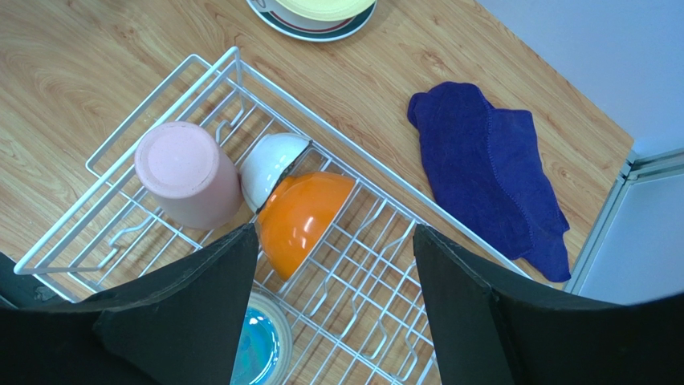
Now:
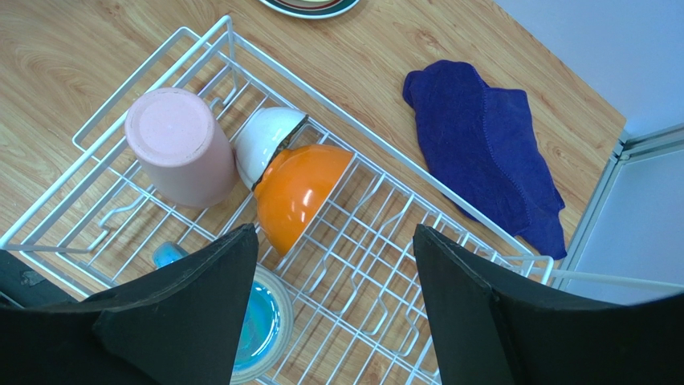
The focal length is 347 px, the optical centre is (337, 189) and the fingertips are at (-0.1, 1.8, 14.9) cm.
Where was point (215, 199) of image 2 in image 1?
[220, 221]
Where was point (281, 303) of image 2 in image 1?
[281, 331]
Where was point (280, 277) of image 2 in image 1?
[281, 301]
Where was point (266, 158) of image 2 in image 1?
[270, 185]
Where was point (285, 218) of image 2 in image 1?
[287, 244]
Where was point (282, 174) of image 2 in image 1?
[285, 201]
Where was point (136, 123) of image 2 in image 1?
[145, 156]
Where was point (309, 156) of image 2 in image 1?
[312, 184]
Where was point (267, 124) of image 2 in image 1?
[271, 152]
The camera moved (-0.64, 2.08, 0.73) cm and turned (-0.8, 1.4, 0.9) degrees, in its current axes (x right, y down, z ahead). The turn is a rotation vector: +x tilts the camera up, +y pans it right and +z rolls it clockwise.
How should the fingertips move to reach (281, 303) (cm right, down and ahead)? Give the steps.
In image 1: (281, 331)
Lens distortion: small
Without the rotation = (281, 331) rotated by (0.8, -1.4, -0.9) degrees = (275, 327)
Shift in y = 327 - 303 = 24 px
Pixels from centre = 327 - 189 = 138 px
Depth = (focal length * move down - pixels from centre * move ahead) / shift = (347 * 2.08 - 138 * 0.73) / 24 = (721.76 - 100.74) / 24 = 621.02 / 24 = 25.9 cm
Right of the camera = (x - centre x) * depth / focal length = (281 - 337) * 25.9 / 347 = -4.2 cm
Down from the camera = (y - centre y) * depth / focal length = (303 - 189) * 25.9 / 347 = 8.5 cm
Offset = (right, down, depth) - fingertips = (-4.2, 8.5, 25.9) - (-0.1, 1.8, 14.9) = (-4.1, 6.7, 11.0) cm
Would the fingertips close on that exact spot? no
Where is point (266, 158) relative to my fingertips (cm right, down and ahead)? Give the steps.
In image 1: (270, 185)
Lens distortion: small
Without the rotation = (270, 185) rotated by (0.8, -1.4, -0.9) degrees = (261, 181)
Shift in y = 181 - 158 = 23 px
Pixels from centre = 181 - 189 = -8 px
Depth = (focal length * move down - pixels from centre * move ahead) / shift = (347 * 2.08 - (-8) * 0.73) / 23 = (721.76 - (-5.84)) / 23 = 727.6 / 23 = 31.6 cm
Right of the camera = (x - centre x) * depth / focal length = (266 - 337) * 31.6 / 347 = -6.5 cm
Down from the camera = (y - centre y) * depth / focal length = (158 - 189) * 31.6 / 347 = -2.8 cm
Offset = (right, down, depth) - fingertips = (-6.5, -2.8, 31.6) - (-0.1, 1.8, 14.9) = (-6.4, -4.6, 16.7) cm
Would the fingertips close on that exact spot? no
